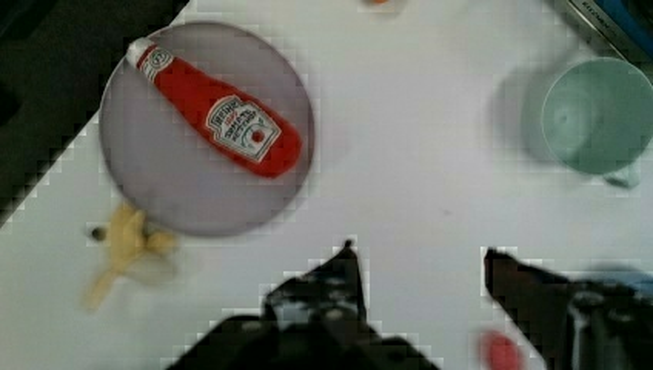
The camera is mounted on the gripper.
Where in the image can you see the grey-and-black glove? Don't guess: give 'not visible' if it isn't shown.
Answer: not visible
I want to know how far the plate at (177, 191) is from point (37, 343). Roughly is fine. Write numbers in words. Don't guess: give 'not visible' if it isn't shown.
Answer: twenty-four centimetres
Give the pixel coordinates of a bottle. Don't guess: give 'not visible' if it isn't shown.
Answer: (219, 122)
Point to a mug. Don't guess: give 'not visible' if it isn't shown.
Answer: (598, 116)
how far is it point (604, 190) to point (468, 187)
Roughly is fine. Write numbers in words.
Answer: sixteen centimetres
